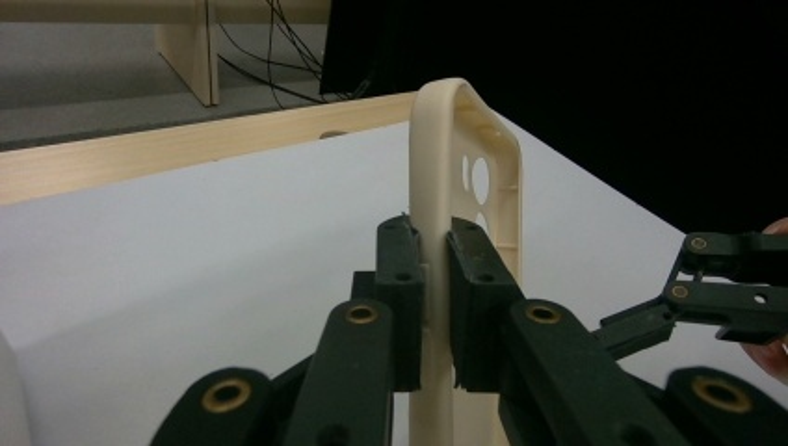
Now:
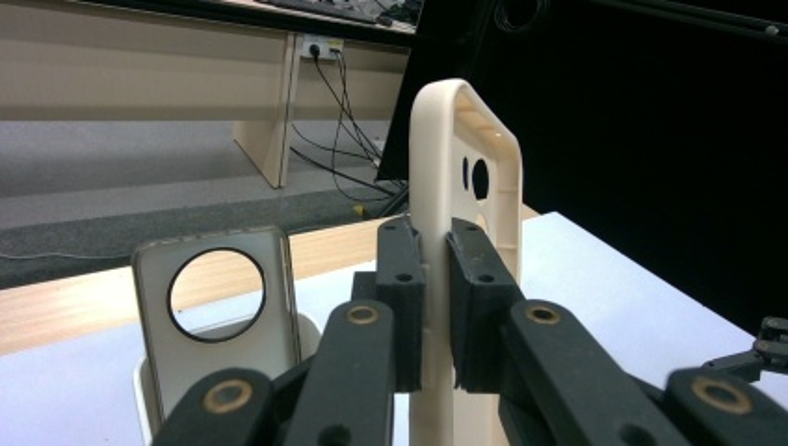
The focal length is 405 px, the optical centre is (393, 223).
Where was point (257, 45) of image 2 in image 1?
out of view
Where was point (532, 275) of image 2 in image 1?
hidden
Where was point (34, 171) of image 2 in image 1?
out of view
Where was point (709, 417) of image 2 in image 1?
on the gripper
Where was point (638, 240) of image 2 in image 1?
[590, 147]
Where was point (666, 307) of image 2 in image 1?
[595, 208]
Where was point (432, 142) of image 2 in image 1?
moved
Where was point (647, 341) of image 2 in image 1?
[566, 246]
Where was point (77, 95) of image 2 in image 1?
out of view
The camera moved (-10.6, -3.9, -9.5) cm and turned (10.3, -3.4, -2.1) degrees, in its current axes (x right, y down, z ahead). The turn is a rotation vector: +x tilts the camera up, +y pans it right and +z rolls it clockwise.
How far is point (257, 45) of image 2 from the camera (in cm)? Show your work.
Match in image 1: out of view, so can't triangulate
Estimated depth: about 142.7 cm
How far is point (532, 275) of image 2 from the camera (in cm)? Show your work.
Match in image 1: hidden, so can't triangulate
Estimated depth: about 51.7 cm
